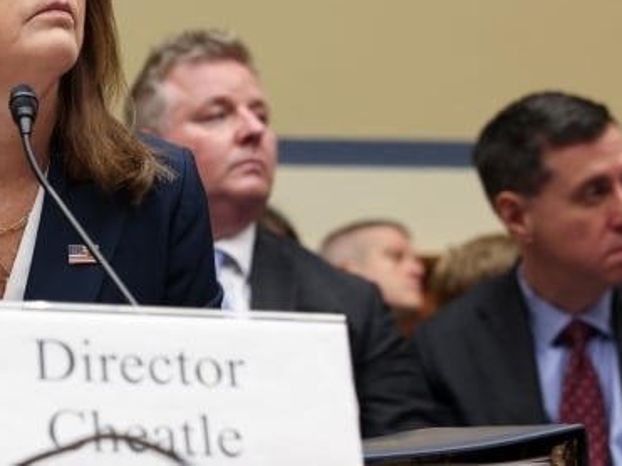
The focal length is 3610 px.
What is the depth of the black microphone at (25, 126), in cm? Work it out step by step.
Edge pixels: (19, 84), (128, 305)
True size across the view ≈ 34.4 cm
Size in the image = sqrt((128 - 19)^2 + (305 - 84)^2) = 246 px
Distance = focal length * true size / size in the image = 3610 * 34.4 / 246 = 504.8 cm
